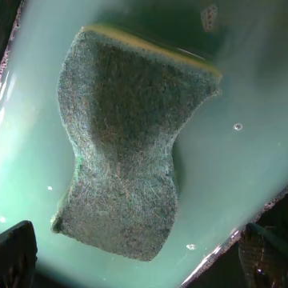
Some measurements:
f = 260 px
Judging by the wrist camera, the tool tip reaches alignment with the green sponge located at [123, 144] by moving up.
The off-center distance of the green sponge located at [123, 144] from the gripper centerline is 0.7 cm left.
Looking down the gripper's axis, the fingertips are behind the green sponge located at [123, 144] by 5.2 cm.
